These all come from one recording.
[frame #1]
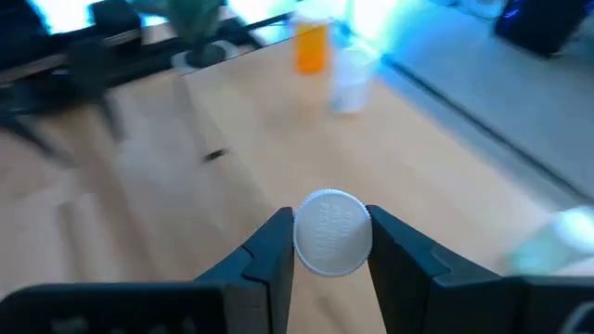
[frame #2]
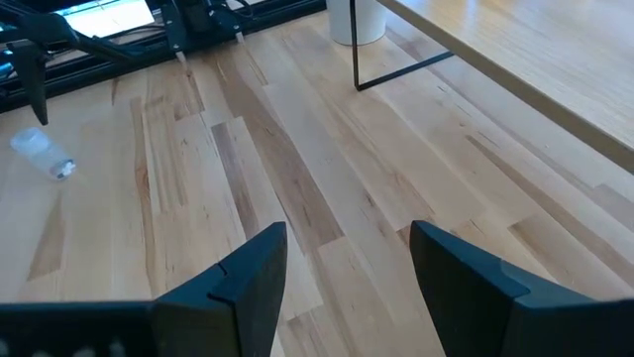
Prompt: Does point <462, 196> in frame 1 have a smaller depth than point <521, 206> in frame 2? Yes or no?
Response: Yes

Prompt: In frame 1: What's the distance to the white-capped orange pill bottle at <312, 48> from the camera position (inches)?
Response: 13.0 inches

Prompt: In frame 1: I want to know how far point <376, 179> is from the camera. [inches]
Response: 10.4 inches

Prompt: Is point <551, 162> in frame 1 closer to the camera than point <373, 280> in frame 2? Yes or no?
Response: No

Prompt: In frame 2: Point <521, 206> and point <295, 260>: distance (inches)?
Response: 8.7 inches

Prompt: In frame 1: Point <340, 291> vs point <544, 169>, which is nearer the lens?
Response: Point <340, 291>

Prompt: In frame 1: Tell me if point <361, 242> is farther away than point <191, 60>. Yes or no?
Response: No

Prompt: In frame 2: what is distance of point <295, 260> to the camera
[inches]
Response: 11.6 inches

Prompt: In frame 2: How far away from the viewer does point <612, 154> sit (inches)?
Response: 6.4 inches

